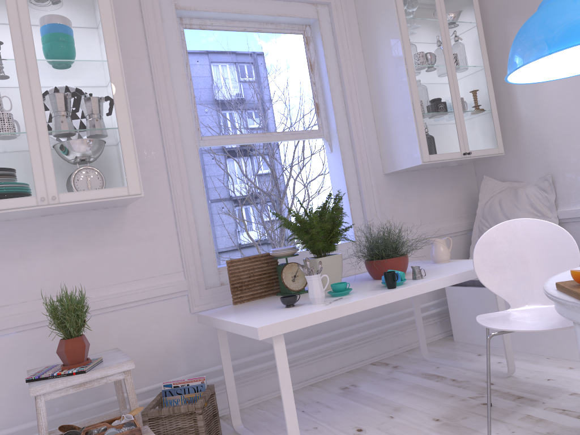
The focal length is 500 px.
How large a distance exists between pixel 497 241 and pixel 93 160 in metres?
1.89

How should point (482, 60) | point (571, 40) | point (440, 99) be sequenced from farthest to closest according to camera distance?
point (482, 60) > point (440, 99) > point (571, 40)

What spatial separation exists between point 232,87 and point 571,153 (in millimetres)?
2297

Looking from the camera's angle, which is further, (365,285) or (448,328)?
(448,328)

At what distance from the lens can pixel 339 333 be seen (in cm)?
322

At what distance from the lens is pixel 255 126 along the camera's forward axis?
331 cm

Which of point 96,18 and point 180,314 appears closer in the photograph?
point 96,18

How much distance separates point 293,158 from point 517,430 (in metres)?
3.37

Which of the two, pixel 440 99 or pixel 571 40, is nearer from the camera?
pixel 571 40

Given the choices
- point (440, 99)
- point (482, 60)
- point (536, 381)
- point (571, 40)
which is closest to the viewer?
point (571, 40)

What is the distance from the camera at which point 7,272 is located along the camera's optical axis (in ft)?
7.95

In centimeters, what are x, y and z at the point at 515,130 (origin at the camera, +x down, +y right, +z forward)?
(-64, 166, 370)

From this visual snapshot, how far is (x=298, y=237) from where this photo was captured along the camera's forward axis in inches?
101

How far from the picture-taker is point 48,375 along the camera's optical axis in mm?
2013

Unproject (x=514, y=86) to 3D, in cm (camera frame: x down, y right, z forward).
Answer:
(-95, 163, 366)

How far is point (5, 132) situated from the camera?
2.12 meters

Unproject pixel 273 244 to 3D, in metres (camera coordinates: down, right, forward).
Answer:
(0.28, -0.17, 5.18)

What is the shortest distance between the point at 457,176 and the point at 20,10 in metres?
3.12

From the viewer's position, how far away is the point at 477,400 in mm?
2427

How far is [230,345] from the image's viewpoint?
2.93m

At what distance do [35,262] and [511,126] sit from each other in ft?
10.8

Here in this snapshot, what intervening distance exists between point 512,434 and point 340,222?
122 centimetres

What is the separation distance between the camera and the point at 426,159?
10.7 feet
